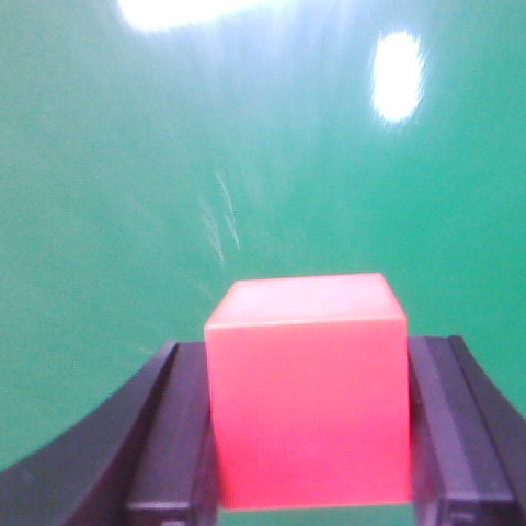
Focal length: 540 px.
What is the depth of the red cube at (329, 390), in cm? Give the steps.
True size: about 3.5 cm
Opposite edges: (211, 396), (408, 387)
Size in the image = sqrt((408 - 211)^2 + (396 - 387)^2) = 197 px
Depth = focal length * true size / size in the image = 540 * 3.5 / 197 = 9.6 cm
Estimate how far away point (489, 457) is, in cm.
7.8
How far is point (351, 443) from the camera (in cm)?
9.9
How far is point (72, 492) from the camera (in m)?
0.065
